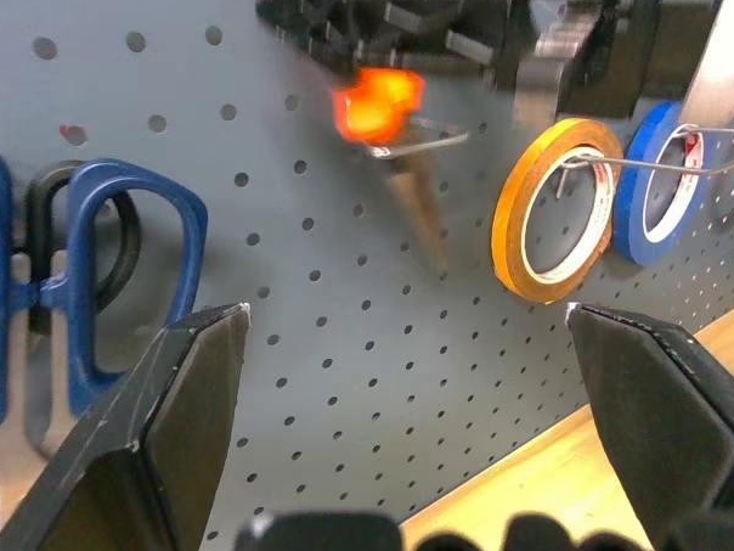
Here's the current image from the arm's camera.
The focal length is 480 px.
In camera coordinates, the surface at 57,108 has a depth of 14.5 cm.
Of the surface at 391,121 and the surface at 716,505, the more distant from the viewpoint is the surface at 391,121.
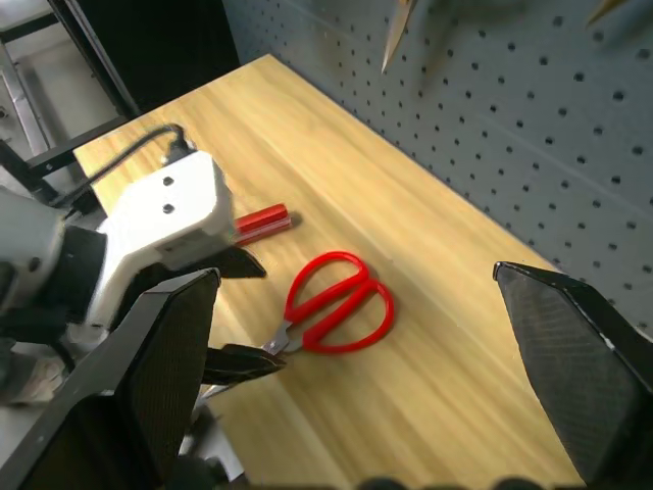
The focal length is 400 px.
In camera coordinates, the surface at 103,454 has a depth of 6.1 cm.
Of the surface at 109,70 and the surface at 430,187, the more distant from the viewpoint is the surface at 109,70.
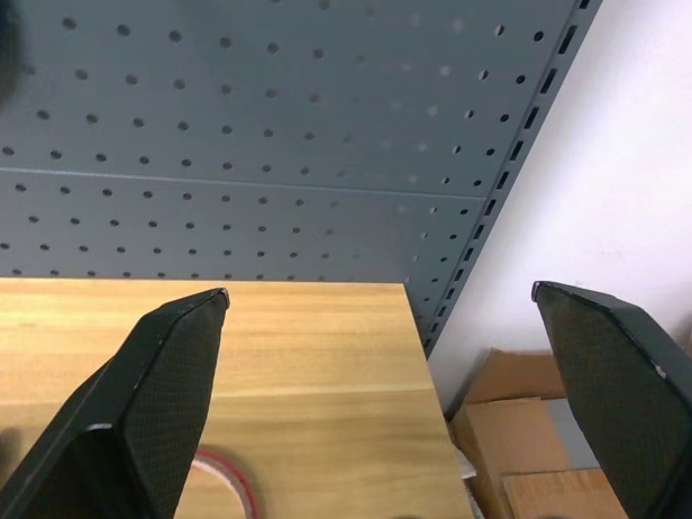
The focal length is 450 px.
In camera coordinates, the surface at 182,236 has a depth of 30.6 cm.
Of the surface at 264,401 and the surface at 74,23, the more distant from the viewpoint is the surface at 264,401.
